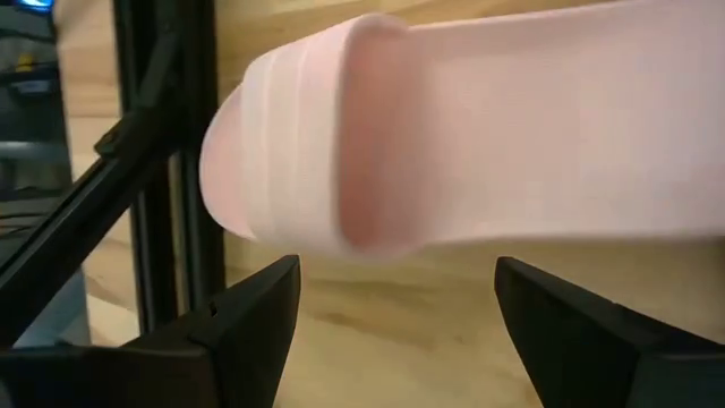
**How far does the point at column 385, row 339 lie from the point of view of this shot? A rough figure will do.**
20cm.

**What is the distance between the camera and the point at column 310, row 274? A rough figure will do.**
21cm.

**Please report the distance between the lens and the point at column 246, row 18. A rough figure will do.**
20cm.

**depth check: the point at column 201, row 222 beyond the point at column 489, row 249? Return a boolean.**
True

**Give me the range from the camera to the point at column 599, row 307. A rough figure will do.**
7cm.

